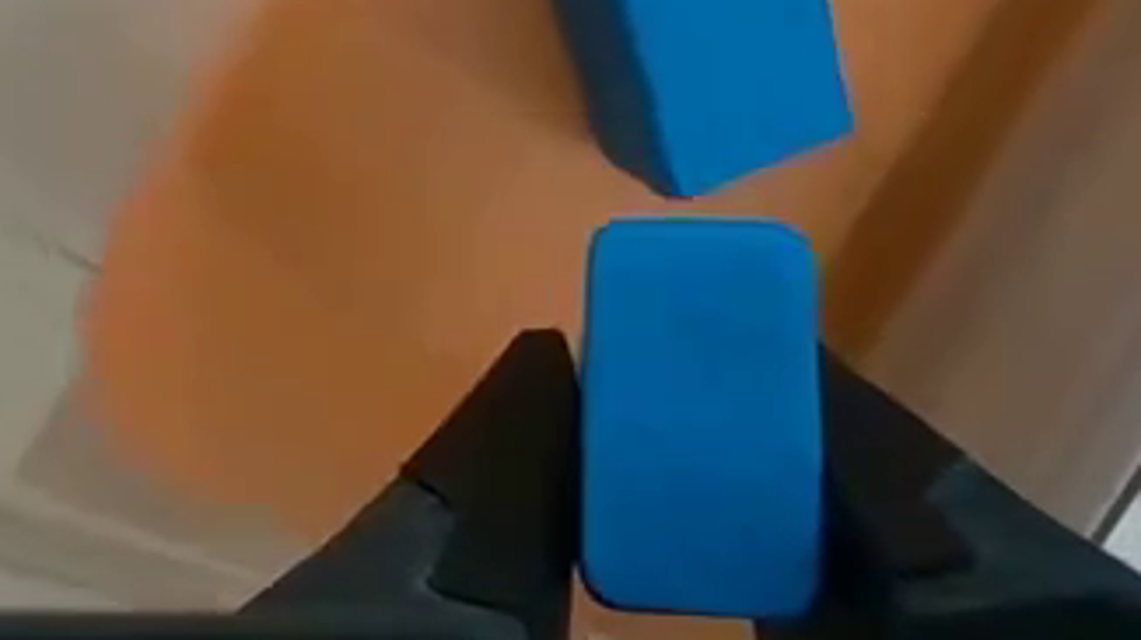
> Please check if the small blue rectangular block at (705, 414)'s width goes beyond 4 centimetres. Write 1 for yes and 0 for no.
0
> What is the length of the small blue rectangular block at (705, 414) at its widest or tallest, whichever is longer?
2.5 centimetres
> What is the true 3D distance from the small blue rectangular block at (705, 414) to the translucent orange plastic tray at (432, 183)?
10.6 centimetres
